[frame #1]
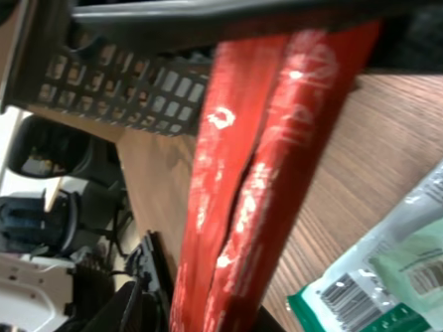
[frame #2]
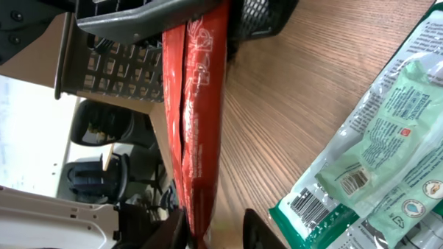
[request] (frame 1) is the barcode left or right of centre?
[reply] right
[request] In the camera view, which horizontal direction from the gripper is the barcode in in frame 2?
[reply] right
